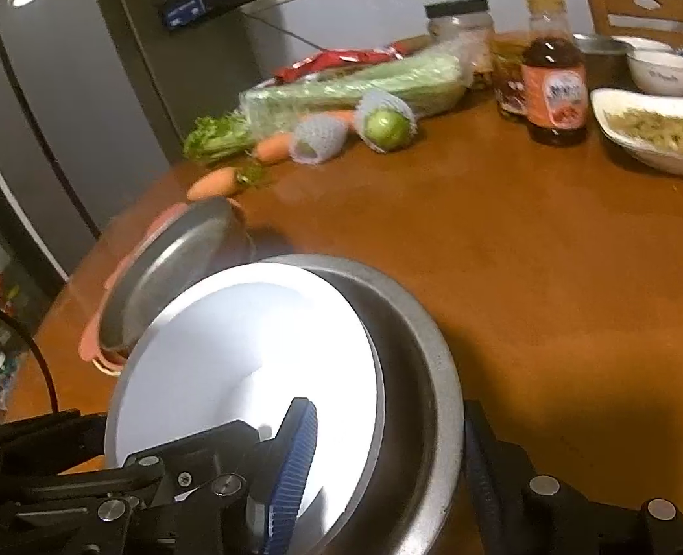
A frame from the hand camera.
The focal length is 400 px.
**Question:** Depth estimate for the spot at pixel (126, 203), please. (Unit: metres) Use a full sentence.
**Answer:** Along the camera's viewing axis, the spot at pixel (126, 203) is 1.075 m out.

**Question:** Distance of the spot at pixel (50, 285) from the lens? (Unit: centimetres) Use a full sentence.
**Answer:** In this image, the depth of the spot at pixel (50, 285) is roughly 148.2 cm.

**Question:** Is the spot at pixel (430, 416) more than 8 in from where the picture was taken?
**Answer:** no

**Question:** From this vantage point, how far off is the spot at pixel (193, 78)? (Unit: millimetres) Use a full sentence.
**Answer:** The distance between the lens and the spot at pixel (193, 78) is 1024 mm.

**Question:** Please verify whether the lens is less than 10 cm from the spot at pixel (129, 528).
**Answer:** yes

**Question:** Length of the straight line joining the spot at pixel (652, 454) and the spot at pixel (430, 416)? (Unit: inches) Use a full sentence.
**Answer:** Taking depth into account, the spot at pixel (652, 454) and the spot at pixel (430, 416) are 4.4 in apart.

